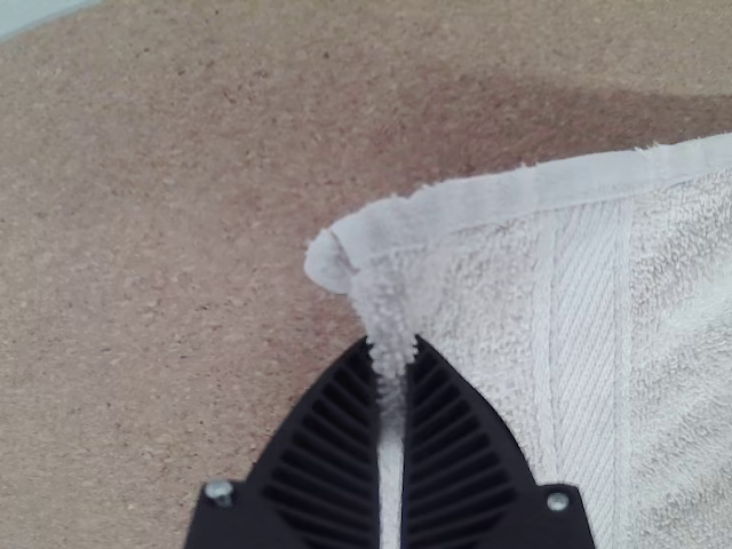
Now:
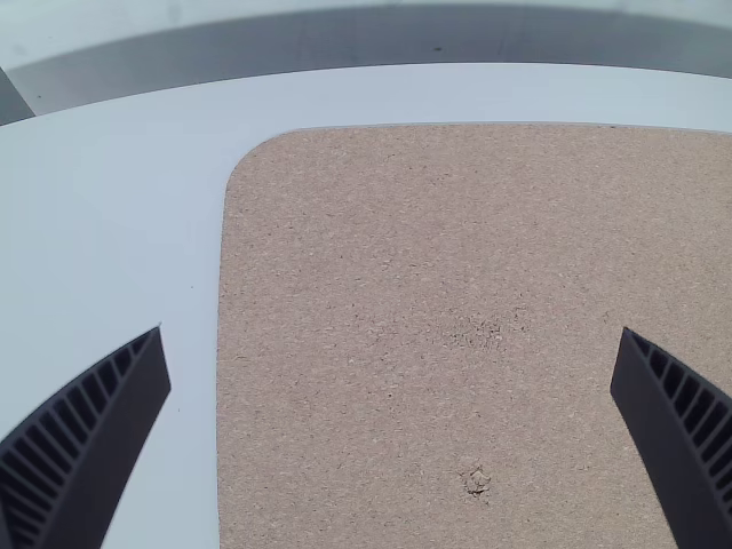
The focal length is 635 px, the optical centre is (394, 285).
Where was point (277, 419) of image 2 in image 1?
out of view
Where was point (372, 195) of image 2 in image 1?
[109, 154]
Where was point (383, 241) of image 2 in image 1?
[139, 259]
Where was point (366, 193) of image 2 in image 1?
[99, 153]
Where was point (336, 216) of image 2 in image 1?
[51, 216]
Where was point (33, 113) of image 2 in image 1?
out of view
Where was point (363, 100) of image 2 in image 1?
out of view
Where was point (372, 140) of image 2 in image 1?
[109, 31]
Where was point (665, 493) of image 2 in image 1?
on the gripper
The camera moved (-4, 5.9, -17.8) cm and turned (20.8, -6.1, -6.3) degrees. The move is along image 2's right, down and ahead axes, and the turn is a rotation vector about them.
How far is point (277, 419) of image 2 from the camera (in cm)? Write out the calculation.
Match in image 1: out of view, so can't triangulate
Depth by eye ≈ 28.3 cm
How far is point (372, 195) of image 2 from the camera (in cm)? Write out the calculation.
Match in image 1: (109, 154)
Lens distortion: too large to triangulate
Depth by eye ≈ 32.1 cm
